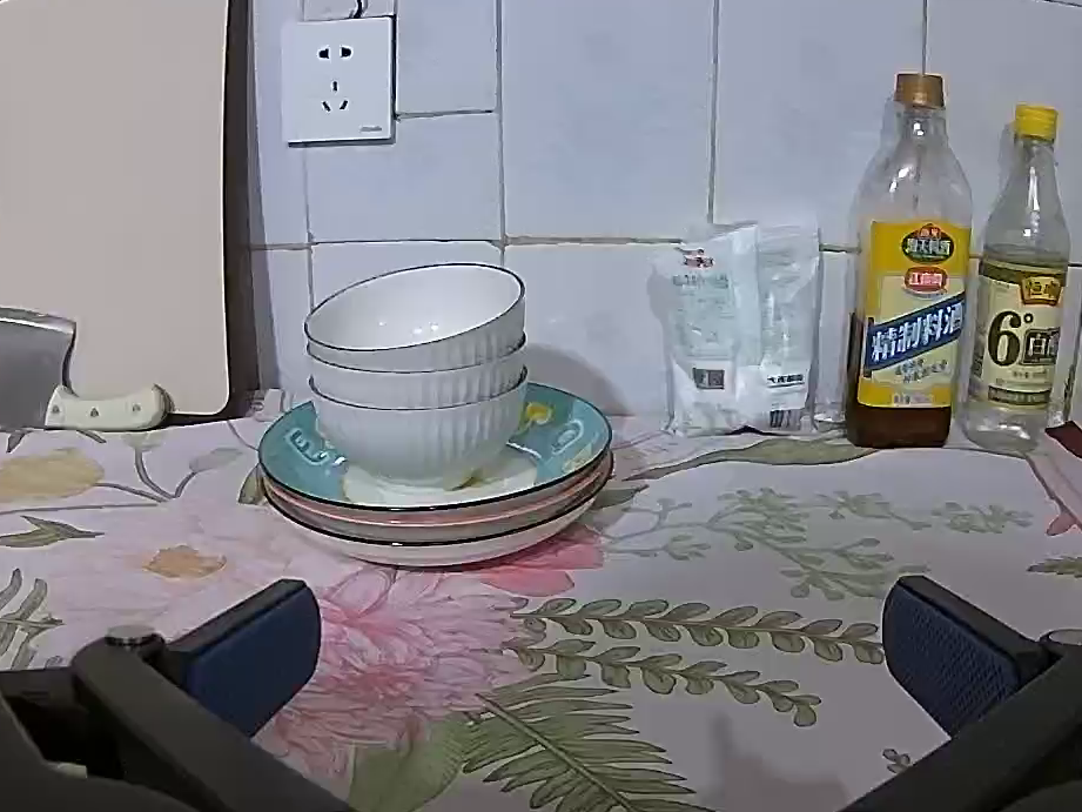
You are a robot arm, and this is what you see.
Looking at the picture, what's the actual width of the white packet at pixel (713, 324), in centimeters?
6
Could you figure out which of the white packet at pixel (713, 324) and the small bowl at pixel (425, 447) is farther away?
white packet
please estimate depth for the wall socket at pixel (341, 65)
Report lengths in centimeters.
58
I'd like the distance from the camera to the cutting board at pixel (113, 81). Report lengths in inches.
22
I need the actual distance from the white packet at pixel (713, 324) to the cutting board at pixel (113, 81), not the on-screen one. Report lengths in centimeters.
49
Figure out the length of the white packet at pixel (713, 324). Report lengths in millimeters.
138
